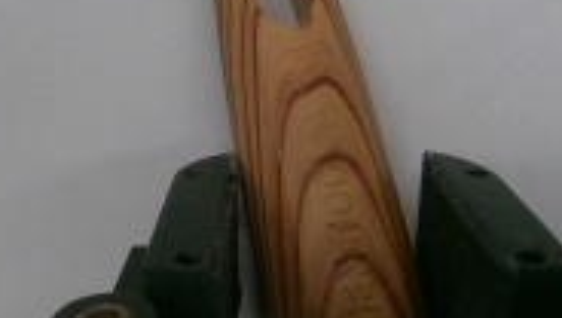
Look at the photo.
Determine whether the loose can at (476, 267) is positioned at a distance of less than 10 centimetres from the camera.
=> I'd need a view that shows the loose can, and this one doesn't.
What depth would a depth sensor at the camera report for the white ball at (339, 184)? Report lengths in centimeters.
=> No white ball in view, so I can't say.
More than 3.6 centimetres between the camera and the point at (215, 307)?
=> yep
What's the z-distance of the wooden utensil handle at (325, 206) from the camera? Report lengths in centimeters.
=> It's roughly 8.5 centimetres from the lens.
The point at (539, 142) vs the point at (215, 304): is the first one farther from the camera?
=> yep
